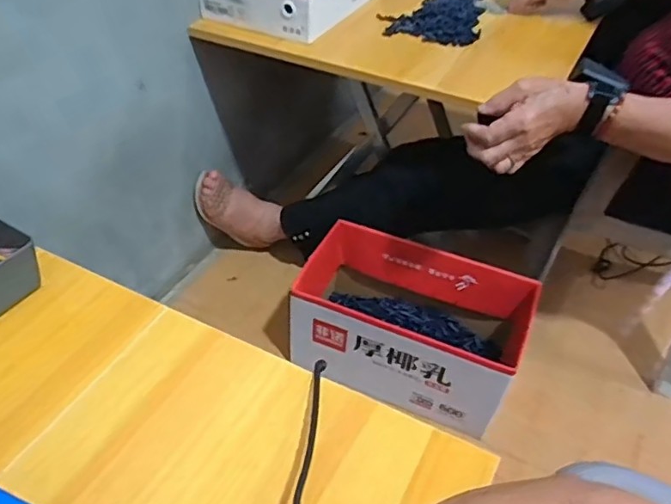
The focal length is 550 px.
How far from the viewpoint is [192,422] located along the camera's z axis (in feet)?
1.335

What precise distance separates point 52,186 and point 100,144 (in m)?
0.105

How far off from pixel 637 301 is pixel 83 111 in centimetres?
113.8

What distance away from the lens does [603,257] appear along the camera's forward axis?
130.8 cm

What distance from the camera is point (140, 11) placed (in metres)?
0.843

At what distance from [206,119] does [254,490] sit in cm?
85.4

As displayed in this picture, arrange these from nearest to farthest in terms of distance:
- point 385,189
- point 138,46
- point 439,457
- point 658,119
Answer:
point 439,457 < point 658,119 < point 138,46 < point 385,189

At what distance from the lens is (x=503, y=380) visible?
0.834 meters

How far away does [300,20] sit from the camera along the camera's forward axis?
0.892 metres

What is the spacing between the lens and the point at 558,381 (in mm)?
1044

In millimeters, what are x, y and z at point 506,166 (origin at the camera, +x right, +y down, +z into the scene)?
(219, -107, 750)

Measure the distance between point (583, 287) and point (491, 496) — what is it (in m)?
1.075

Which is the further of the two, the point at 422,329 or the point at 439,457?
the point at 422,329

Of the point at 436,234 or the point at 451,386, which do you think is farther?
the point at 436,234

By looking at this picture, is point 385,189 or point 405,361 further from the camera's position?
point 385,189

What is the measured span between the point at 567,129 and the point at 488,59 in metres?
0.284

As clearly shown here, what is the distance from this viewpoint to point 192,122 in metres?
1.058

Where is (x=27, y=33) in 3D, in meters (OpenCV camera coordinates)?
(-0.373, -0.261, 0.668)

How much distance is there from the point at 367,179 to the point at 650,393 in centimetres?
65.1

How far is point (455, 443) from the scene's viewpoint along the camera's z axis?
1.275 feet

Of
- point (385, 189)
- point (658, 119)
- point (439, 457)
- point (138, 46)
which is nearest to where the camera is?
point (439, 457)

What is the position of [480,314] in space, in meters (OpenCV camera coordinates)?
(0.261, 0.117, 1.024)

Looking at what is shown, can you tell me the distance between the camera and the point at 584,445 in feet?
3.135
